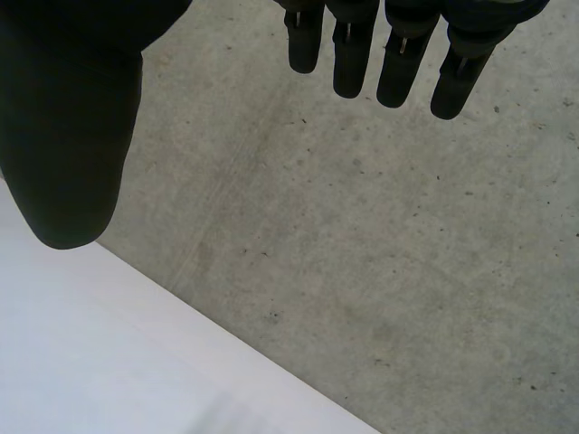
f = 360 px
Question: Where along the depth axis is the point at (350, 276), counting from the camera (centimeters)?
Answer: about 65.1 centimeters

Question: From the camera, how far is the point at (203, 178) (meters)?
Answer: about 0.715 meters

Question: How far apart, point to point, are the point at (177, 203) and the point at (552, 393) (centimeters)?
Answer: about 74.2 centimeters

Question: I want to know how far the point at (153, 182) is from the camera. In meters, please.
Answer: about 0.737 meters

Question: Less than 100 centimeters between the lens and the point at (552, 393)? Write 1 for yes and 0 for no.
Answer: 1

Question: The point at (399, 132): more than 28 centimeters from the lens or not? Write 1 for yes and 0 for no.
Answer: 1

